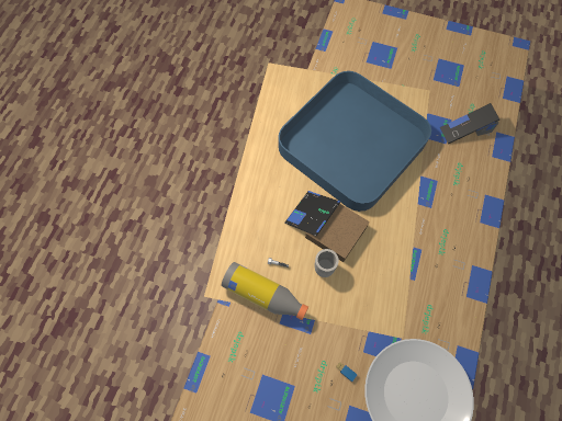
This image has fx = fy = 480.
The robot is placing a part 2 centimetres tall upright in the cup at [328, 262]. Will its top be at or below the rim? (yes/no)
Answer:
yes
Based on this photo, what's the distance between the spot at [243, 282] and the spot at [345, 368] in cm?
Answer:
26
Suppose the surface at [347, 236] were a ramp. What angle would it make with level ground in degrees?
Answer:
0
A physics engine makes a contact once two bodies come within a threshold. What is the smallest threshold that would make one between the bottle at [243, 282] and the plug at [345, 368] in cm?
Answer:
11
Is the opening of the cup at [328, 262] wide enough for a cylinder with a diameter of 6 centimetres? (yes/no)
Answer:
no
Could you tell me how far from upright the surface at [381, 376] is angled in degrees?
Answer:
64
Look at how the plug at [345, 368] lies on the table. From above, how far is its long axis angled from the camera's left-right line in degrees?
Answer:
39
